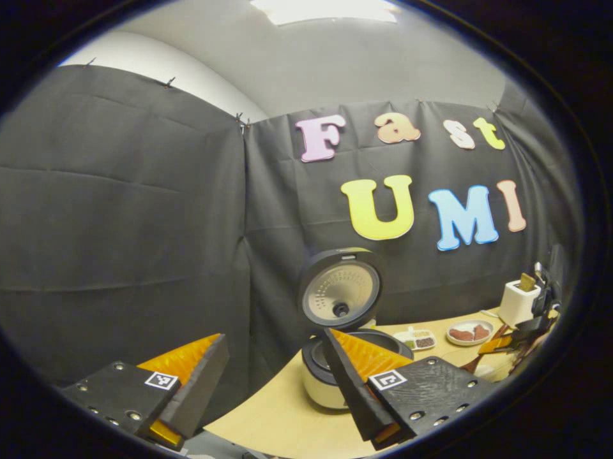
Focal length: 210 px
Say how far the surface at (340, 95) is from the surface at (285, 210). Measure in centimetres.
About 254.3 cm
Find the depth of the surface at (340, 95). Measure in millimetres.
About 2332 mm
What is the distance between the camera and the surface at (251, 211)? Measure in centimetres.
About 108.6 cm
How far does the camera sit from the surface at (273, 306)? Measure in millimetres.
About 983 mm
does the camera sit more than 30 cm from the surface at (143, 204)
Yes
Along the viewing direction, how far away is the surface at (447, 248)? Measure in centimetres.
About 80.4 cm
